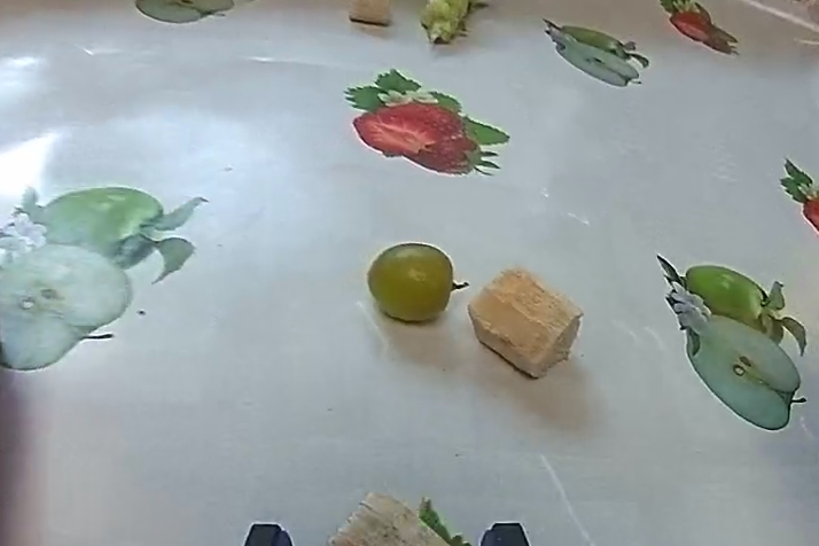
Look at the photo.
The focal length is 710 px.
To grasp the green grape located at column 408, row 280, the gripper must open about 28mm.
